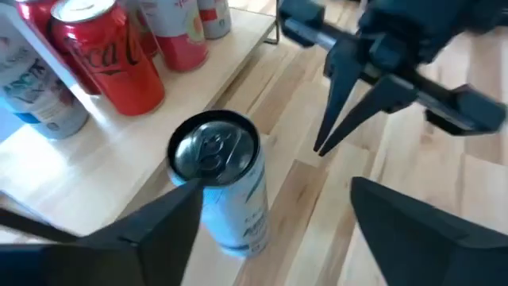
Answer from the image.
Query: Suppose a coordinate system puts the canned beverage at pixel (214, 148) at a higher x than the red can at pixel (40, 24). Toward which image side, right or left, does x increase?
Result: right
Query: If the white can at pixel (217, 16) is towed to the right on screen, is it being pulled toward the red can at pixel (40, 24)?
Result: no
Query: With two side-by-side cameras at this spot, which would have the smaller pixel offset between views: the canned beverage at pixel (214, 148) or the white can at pixel (217, 16)?
Result: the white can
Query: With scissors working down from the picture's top, which of the canned beverage at pixel (214, 148) or the red can at pixel (40, 24) do they reach first?
Result: the red can
Query: To touch the white can at pixel (217, 16), would the camera have to travel farther than the red can at pixel (40, 24) is from it?
Result: yes
